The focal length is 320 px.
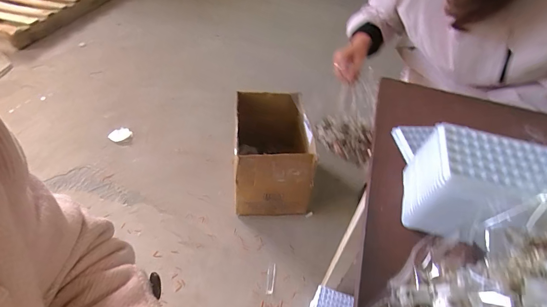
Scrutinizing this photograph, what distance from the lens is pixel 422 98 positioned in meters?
0.65

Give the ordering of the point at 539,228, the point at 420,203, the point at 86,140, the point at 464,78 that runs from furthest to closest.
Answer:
1. the point at 86,140
2. the point at 464,78
3. the point at 420,203
4. the point at 539,228

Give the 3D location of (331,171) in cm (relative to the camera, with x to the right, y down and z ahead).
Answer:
(25.2, 7.8, 141.1)

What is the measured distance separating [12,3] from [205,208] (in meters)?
2.13

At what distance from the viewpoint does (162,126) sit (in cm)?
156.8

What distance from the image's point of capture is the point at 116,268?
0.974 feet

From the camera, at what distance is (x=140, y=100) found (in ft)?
5.58

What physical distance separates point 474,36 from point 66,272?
79.1cm

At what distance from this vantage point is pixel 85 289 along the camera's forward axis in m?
0.28

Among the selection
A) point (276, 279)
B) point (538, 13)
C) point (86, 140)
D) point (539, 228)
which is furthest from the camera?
point (86, 140)

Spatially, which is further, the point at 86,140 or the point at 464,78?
the point at 86,140

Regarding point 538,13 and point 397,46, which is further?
point 397,46

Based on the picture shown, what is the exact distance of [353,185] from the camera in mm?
1386

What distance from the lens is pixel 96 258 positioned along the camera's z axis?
305 mm

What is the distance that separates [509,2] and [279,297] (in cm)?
94.8

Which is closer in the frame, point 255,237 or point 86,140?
point 255,237

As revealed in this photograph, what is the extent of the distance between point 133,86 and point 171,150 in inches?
25.86

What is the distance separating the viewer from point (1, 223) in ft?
0.59

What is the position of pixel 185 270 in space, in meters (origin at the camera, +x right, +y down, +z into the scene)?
(-0.277, 0.370, 1.020)

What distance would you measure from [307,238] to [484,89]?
29.03 inches

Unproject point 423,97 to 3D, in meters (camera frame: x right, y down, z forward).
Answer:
(0.299, -0.111, 0.646)

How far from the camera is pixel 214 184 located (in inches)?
51.20

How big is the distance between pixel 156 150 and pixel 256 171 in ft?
2.07
